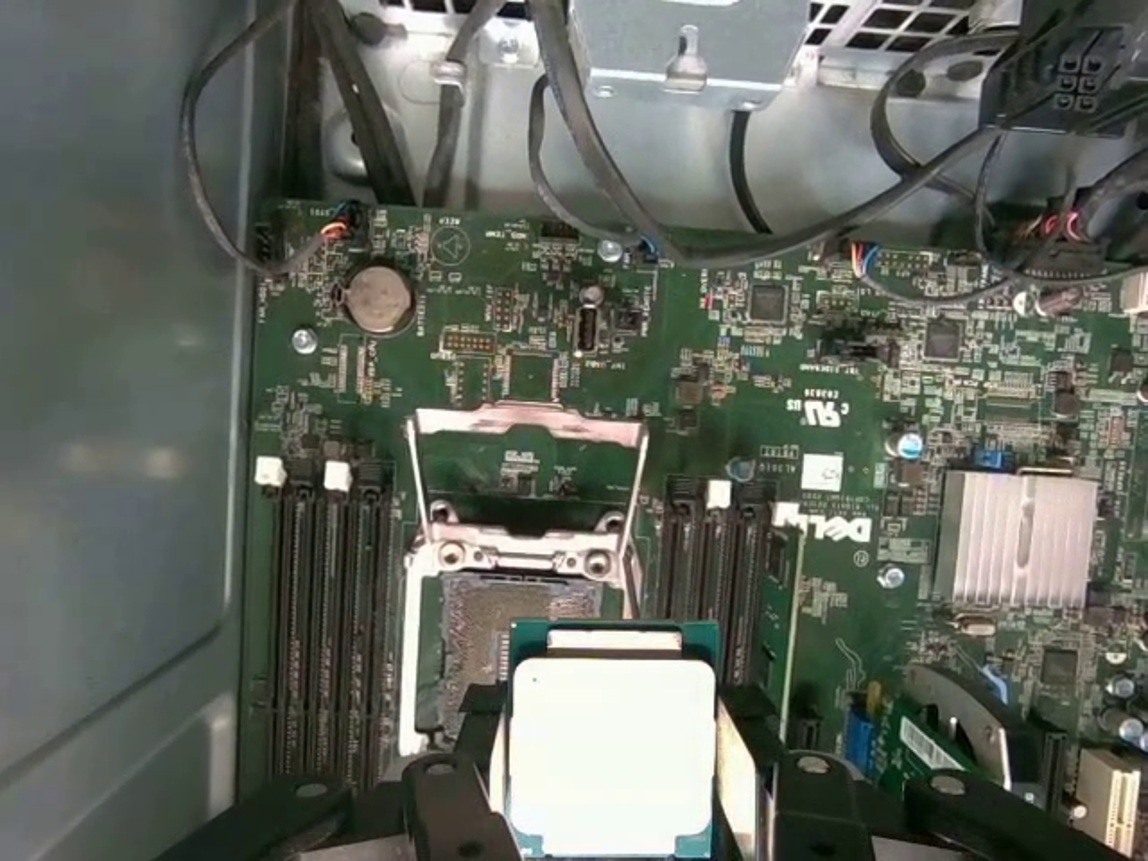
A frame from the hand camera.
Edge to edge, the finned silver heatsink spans 5 centimeters.
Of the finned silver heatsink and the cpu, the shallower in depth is the cpu.
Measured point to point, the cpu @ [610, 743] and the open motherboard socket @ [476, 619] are 10 centimeters apart.
